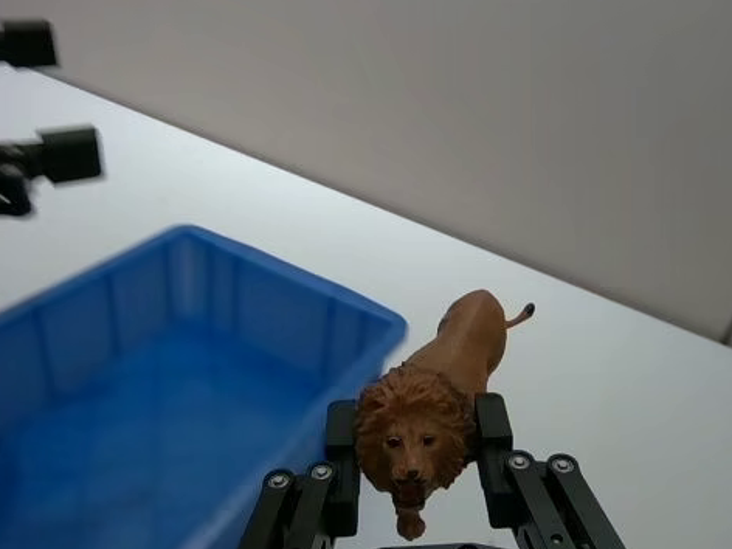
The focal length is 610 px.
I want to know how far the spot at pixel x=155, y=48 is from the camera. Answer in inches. about 27.9 in
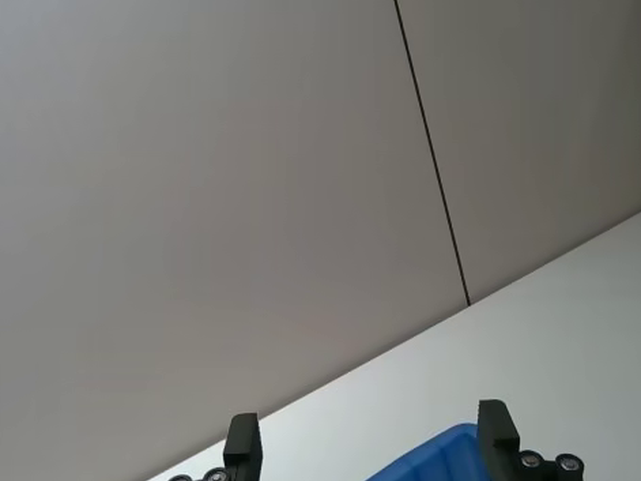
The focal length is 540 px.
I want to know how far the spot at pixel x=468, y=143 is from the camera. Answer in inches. about 24.5 in
